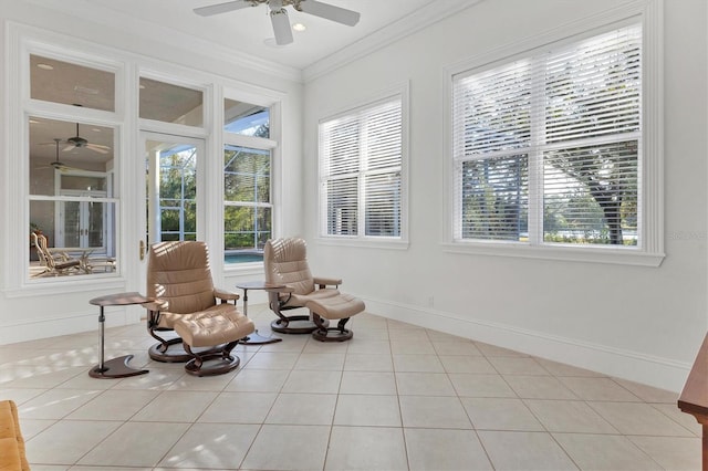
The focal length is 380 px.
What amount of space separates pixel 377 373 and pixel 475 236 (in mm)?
1801

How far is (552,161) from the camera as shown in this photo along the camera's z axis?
11.2ft

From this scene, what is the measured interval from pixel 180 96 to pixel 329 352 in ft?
12.8

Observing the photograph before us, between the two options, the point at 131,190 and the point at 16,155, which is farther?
the point at 131,190

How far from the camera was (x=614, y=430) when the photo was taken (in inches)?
87.8

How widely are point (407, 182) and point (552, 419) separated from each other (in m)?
2.92

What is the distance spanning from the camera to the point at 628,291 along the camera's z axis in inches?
116

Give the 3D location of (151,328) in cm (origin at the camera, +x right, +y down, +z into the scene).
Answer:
(-172, 79, 326)

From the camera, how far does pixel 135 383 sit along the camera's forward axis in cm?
291

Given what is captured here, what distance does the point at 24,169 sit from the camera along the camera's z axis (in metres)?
3.91

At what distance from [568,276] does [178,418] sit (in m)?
3.15

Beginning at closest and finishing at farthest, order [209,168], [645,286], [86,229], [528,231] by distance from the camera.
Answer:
[645,286] → [528,231] → [86,229] → [209,168]

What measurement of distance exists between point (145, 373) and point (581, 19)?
4564mm

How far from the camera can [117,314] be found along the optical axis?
4480mm

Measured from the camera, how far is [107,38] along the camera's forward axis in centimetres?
434

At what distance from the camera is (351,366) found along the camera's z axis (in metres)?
3.26

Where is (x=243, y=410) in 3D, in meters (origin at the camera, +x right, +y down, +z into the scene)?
(-0.71, 1.13, 2.48)

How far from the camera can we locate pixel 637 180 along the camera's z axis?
2.92 metres

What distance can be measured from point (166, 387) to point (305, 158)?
4126 mm

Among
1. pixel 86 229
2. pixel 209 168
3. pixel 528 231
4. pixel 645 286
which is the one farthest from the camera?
pixel 209 168

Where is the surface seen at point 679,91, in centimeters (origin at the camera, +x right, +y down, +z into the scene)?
(230, -102, 271)

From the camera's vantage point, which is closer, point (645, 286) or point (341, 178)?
point (645, 286)
